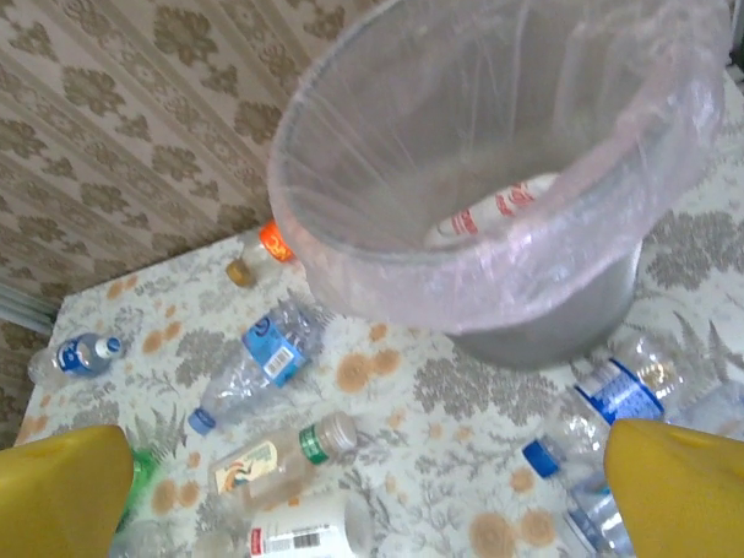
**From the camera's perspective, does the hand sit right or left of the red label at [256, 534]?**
Right.

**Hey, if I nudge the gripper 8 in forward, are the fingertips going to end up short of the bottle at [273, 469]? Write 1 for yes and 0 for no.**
1

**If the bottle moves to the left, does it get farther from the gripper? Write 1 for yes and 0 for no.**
1

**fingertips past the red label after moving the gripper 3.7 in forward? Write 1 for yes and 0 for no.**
0

